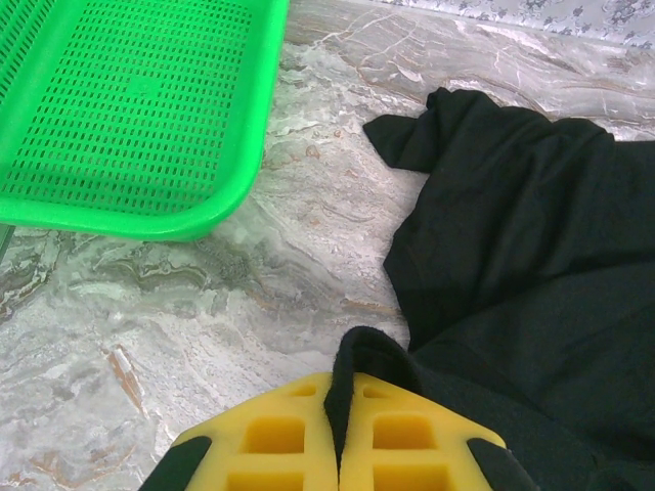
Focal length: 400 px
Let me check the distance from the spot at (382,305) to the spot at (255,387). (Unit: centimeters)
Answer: Approximately 12.0 cm.
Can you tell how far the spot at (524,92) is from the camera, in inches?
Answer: I'd estimate 17.9 in.
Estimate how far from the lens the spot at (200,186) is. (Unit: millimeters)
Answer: Maybe 352 mm.
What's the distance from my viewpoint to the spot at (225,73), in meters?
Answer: Depth: 0.404 m.
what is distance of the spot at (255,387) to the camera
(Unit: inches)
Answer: Roughly 11.8 in.
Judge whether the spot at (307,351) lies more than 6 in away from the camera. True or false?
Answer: true
